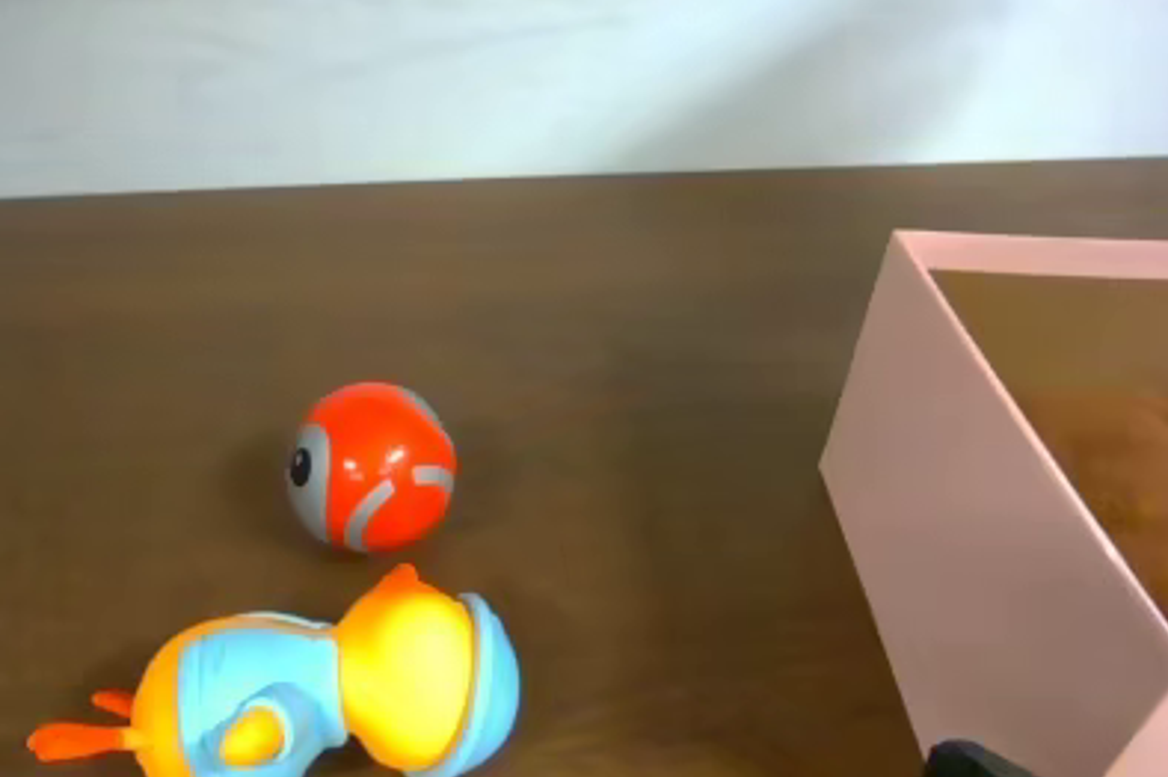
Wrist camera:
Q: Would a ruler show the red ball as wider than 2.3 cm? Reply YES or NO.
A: YES
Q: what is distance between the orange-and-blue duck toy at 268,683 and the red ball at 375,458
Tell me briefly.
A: Roughly 9.4 cm.
